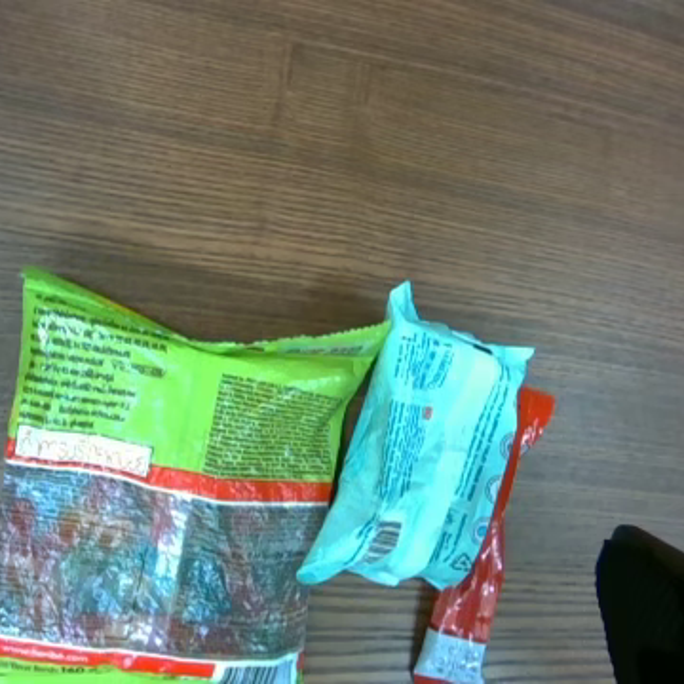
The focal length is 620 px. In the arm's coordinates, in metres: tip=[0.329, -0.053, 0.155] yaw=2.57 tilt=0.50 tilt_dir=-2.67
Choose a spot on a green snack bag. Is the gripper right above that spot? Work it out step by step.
Green snack bag: pixel (171, 445)
Going straight down, the gripper lands at: (192, 421)
Offset right in the image: about -0.007 m
Offset up in the image: about -0.009 m
Image right, in the arm's axes = (cos(yaw), sin(yaw)) = (cos(2.57), sin(2.57)) = (-0.841, 0.541)
Image up, in the arm's axes = (-sin(yaw), cos(yaw)) = (-0.541, -0.841)
Move = offset right * image right + offset up * image up = -0.007 * (-0.841, 0.541) + (-0.009) * (-0.541, -0.841) = (0.011, 0.004) m
Target = tip + move = (0.329, -0.053) + (0.011, 0.004) = (0.340, -0.049) m
Length of the move = sqrt(0.011^2 + 0.004^2) = 0.012 m
Lined up (within 0.02 m)? 0.012 < 0.02, so yes
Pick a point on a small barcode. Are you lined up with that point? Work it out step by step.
Small barcode: pixel (382, 542)
Going straight down, the gripper lands at: (192, 421)
Offset right in the image: about 0.075 m
Offset up in the image: about -0.050 m
Image right, in the arm's axes = (cos(yaw), sin(yaw)) = (cos(2.57), sin(2.57)) = (-0.841, 0.541)
Image up, in the arm's axes = (-sin(yaw), cos(yaw)) = (-0.541, -0.841)
Move = offset right * image right + offset up * image up = 0.075 * (-0.841, 0.541) + (-0.050) * (-0.541, -0.841) = (-0.036, 0.083) m
Target = tip + move = (0.329, -0.053) + (-0.036, 0.083) = (0.293, 0.030) m
Length of the move = sqrt((-0.036)^2 + 0.083^2) = 0.090 m
Lined up (within 0.02 m)? 0.090 >= 0.02, so no
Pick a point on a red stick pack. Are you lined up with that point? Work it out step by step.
Red stick pack: pixel (464, 614)
Going straight down, the gripper lands at: (192, 421)
Offset right in the image: about 0.126 m
Offset up in the image: about -0.096 m
Image right, in the arm's axes = (cos(yaw), sin(yaw)) = (cos(2.57), sin(2.57)) = (-0.841, 0.541)
Image up, in the arm's axes = (-sin(yaw), cos(yaw)) = (-0.541, -0.841)
Move = offset right * image right + offset up * image up = 0.126 * (-0.841, 0.541) + (-0.096) * (-0.541, -0.841) = (-0.054, 0.149) m
Target = tip + move = (0.329, -0.053) + (-0.054, 0.149) = (0.275, 0.096) m
Length of the move = sqrt((-0.054)^2 + 0.149^2) = 0.158 m
Lined up (within 0.02 m)? 0.158 >= 0.02, so no
